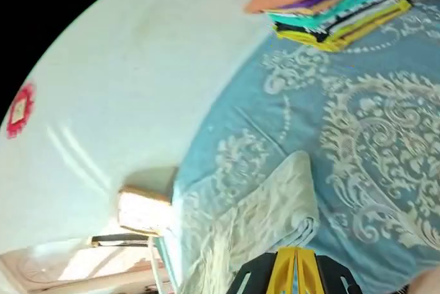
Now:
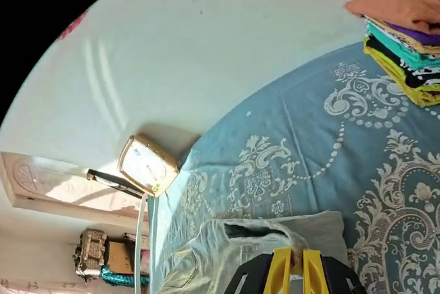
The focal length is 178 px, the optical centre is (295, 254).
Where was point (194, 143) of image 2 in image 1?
[175, 174]
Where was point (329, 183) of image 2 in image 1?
[293, 139]
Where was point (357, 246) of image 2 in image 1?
[335, 170]
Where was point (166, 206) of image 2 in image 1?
[172, 238]
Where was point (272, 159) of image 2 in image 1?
[243, 149]
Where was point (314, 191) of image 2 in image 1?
[284, 151]
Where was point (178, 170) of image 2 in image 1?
[170, 203]
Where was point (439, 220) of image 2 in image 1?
[391, 116]
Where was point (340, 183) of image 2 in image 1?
[301, 134]
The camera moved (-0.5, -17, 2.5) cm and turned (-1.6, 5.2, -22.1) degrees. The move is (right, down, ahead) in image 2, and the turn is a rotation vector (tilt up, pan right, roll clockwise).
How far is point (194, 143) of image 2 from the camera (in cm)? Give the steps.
Match in image 1: (175, 174)
Lens distortion: too large to triangulate
Estimated depth: about 99.0 cm
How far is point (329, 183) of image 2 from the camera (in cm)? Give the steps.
Match in image 1: (293, 139)
Lens distortion: too large to triangulate
Estimated depth: about 48.7 cm
